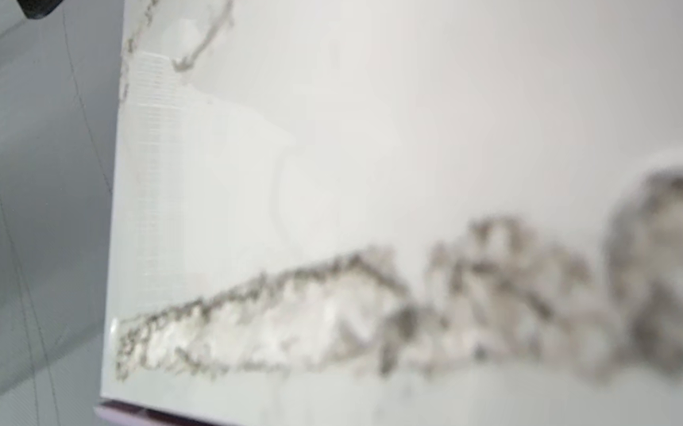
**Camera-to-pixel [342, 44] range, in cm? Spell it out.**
Six centimetres.

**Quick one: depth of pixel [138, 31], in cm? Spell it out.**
Fifteen centimetres.

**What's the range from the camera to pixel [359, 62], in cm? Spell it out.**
Six centimetres.

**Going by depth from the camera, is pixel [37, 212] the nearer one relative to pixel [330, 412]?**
No.

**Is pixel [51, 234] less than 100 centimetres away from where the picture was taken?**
Yes.

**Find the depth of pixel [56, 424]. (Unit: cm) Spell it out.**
Fifty-nine centimetres.

